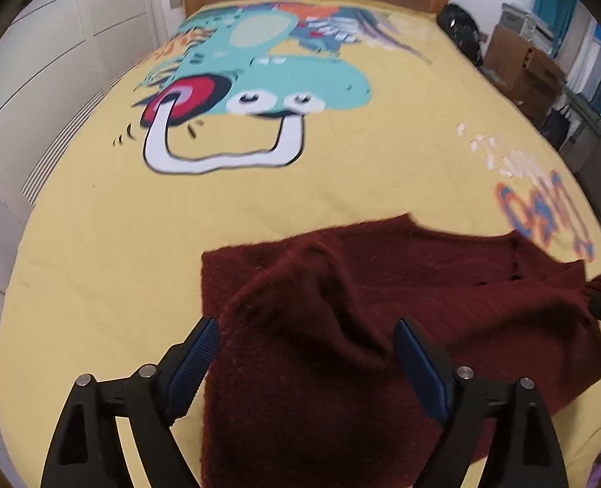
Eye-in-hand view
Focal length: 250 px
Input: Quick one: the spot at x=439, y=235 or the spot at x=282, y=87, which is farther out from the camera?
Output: The spot at x=282, y=87
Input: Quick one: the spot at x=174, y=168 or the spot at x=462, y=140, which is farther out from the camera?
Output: The spot at x=462, y=140
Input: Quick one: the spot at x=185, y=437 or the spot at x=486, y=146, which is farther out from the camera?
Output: The spot at x=486, y=146
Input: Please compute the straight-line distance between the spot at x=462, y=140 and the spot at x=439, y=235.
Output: 10 inches
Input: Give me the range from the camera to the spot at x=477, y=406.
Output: 2 inches
